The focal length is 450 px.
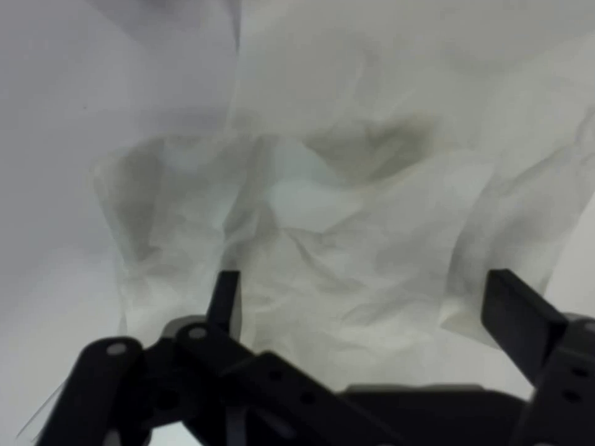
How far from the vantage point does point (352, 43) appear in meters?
0.134

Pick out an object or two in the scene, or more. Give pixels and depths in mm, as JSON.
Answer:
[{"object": "crumpled white tissue", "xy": [375, 248], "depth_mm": 155}]

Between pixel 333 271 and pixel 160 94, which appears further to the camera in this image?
pixel 333 271

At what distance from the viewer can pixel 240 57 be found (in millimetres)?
135

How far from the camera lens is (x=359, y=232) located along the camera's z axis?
15.3cm

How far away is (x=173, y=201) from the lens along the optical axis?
151mm

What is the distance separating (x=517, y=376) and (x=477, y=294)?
1.87 inches

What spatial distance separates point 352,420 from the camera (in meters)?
0.077

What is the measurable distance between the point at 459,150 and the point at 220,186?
7.7 centimetres

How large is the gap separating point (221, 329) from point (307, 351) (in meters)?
0.059

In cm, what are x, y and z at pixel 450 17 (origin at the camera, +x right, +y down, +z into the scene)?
(4.4, -5.9, 13.3)

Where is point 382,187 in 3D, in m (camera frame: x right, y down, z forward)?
(0.027, -0.011, 0.147)

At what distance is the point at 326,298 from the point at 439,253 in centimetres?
4.2

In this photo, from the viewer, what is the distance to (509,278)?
150 mm

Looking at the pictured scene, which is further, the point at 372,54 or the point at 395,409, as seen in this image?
the point at 372,54

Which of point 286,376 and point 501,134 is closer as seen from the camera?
point 286,376

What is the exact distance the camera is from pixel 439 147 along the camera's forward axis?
0.146m

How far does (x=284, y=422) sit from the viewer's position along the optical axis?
81 millimetres
